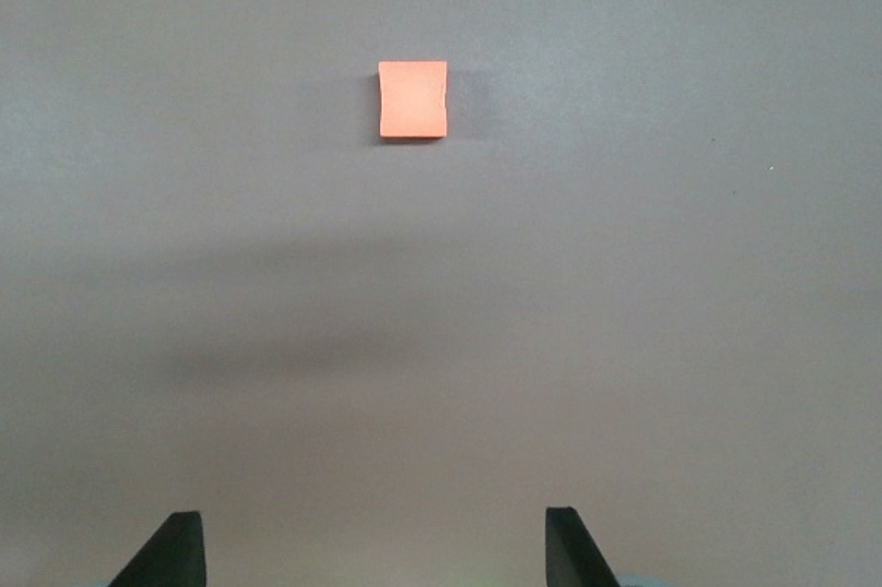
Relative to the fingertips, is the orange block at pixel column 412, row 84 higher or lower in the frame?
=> Higher.
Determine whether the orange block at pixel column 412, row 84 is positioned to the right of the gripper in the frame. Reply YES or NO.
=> YES
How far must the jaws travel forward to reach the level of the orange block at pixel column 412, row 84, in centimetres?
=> Approx. 39.1 centimetres.
